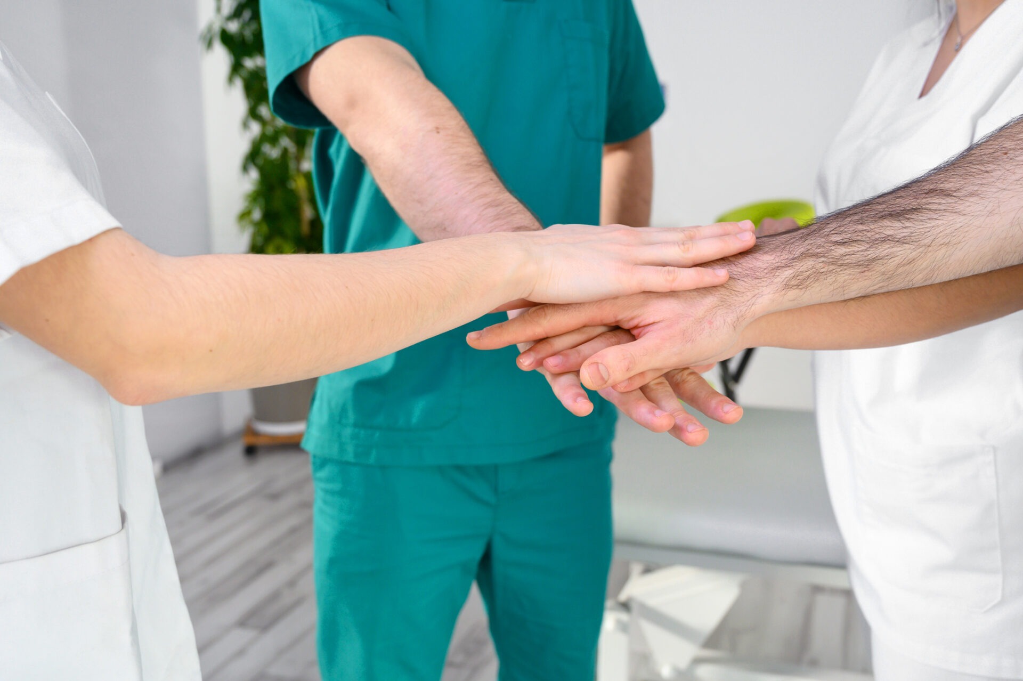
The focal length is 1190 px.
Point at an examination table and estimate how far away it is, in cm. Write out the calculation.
Pixel: (713, 541)
Edge pixels: (629, 680), (789, 412)
Span in pixels = √((789 - 629)² + (680 - 412)²) = 312 px
True span ≈ 60.0 cm
Depth = focal length · true span / span in pixels = 1190 · 60.0 / 312 = 228.8 cm
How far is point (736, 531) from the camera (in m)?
2.128
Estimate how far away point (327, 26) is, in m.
1.632
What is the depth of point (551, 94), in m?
1.790
